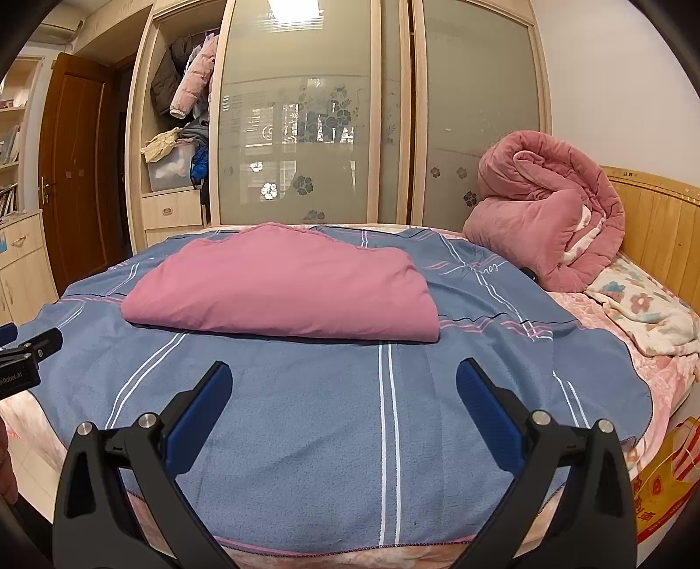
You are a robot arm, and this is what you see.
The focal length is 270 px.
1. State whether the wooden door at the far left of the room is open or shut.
open
2. Quick check: how far is the folded pink garment at (285, 293) from the rolled quilt at (551, 223) (millimetres)?
746 millimeters
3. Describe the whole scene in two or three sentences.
A bedroom is seen from behind a black gripper with blue pads, facing a bed covered with a blue cloth that has white stripes. A folded pink fabric item lies on the bed, and a bulky pink quilt is piled near the wooden headboard on the right. Behind the bed stands a wardrobe with floral-patterned frosted panels and some clothes in an exposed section, with a brown wooden door to its left.
4. Could you figure out which of pixel (222, 346) and pixel (537, 320) is farther away?
pixel (537, 320)
5. If I'm looking through this camera, how far away is pixel (510, 378) (millimetres)?
285 millimeters
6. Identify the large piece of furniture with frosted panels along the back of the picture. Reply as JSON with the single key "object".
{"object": "wardrobe"}
7. How much more distant from the viewpoint is the rolled quilt at (551, 223) than the folded pink garment at (285, 293) (millimetres)?
223 millimeters
